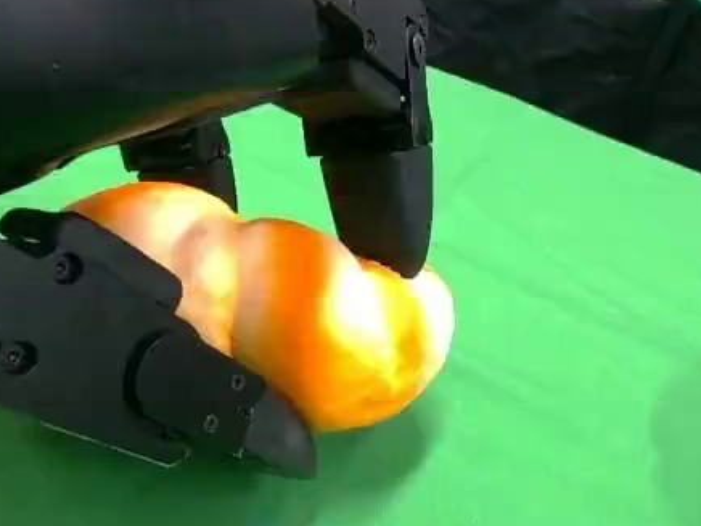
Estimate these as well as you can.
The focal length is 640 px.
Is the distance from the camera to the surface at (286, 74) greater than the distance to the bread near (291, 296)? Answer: no
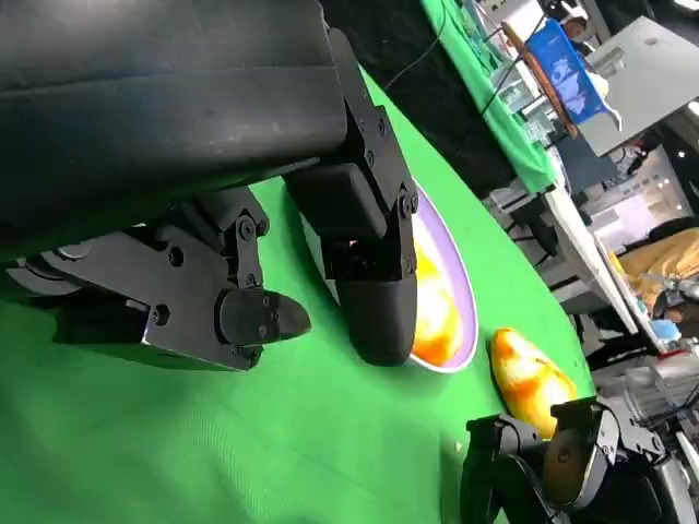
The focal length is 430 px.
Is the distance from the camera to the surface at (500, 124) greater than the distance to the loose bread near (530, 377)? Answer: yes
